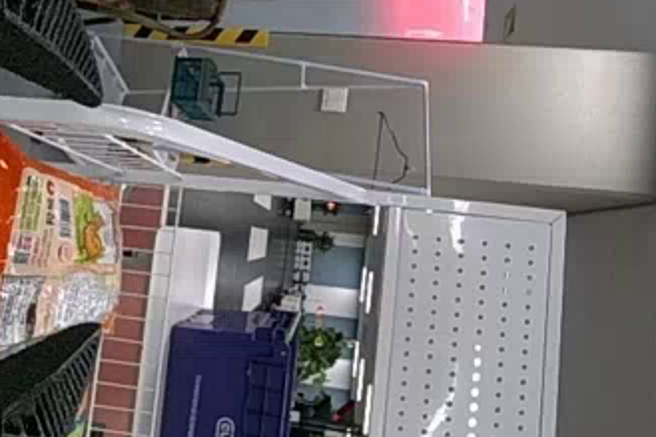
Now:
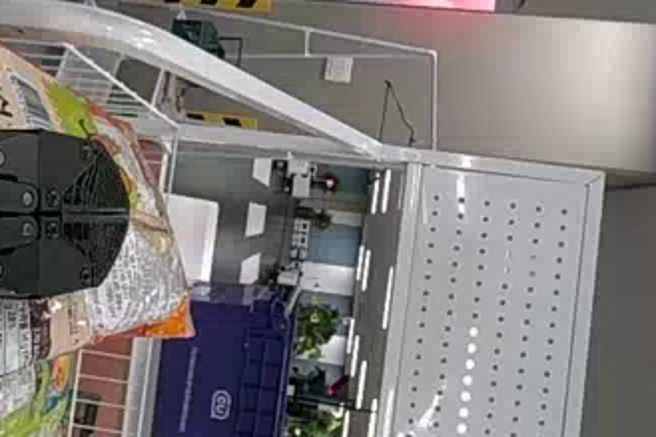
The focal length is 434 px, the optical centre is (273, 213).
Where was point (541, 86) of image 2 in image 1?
[530, 113]
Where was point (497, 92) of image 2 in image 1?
[488, 119]
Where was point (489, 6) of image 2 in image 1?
[478, 37]
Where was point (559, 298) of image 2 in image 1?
[530, 327]
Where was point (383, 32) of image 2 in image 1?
[376, 64]
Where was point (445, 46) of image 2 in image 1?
[436, 77]
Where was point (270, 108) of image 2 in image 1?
[263, 171]
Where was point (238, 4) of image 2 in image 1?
[237, 40]
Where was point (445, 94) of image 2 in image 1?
[438, 122]
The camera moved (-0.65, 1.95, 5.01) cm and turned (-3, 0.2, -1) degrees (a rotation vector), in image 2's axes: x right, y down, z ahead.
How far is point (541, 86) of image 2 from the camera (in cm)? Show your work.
Match in image 1: (530, 113)
Lens distortion: small
Corrected for the turn = (530, 113) rotated by (3, -0.2, 1) degrees = (533, 94)
Disparity in x = 533 - 541 = -8 px, too small to triangulate
Depth by eye ~ 197.9 cm
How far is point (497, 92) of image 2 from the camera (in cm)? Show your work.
Match in image 1: (488, 119)
Lens distortion: small
Corrected for the turn = (488, 119) rotated by (3, -0.2, 1) degrees = (491, 99)
Disparity in y = 99 - 92 = 7 px, too small to triangulate
Depth by eye ~ 200.4 cm
